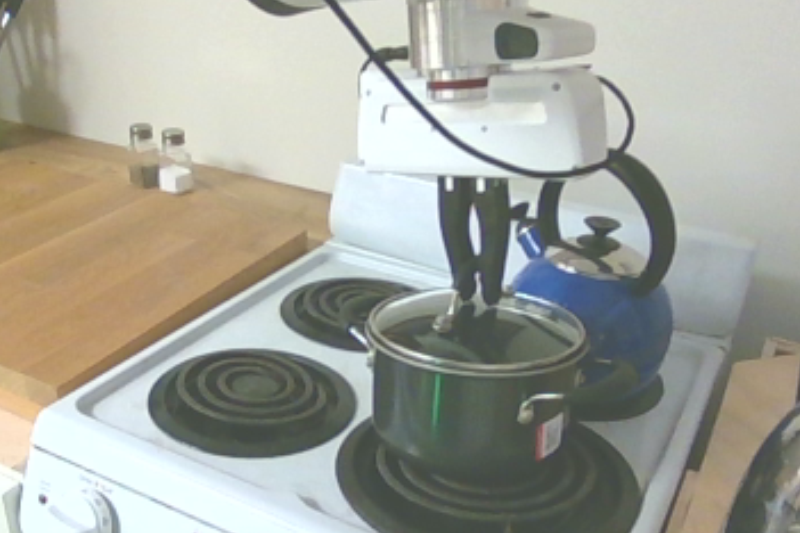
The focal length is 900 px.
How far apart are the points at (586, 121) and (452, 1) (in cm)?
12.1
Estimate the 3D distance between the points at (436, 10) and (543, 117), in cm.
10.3
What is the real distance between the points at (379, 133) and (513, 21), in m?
0.150
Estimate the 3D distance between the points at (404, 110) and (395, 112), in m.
0.009
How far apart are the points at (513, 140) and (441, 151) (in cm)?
6.3
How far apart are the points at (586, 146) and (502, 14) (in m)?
0.104
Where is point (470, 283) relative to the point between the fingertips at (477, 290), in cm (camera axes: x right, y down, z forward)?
-0.6, -0.5, -0.3
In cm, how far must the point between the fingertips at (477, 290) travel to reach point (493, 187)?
8.7
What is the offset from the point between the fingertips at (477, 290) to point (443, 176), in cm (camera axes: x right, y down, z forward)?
-3.0, -8.6, -2.0
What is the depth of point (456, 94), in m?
0.648
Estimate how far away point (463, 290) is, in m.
0.701
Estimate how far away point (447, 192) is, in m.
0.686
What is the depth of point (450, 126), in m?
0.660
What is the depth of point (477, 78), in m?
0.627
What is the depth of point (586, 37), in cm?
59.4
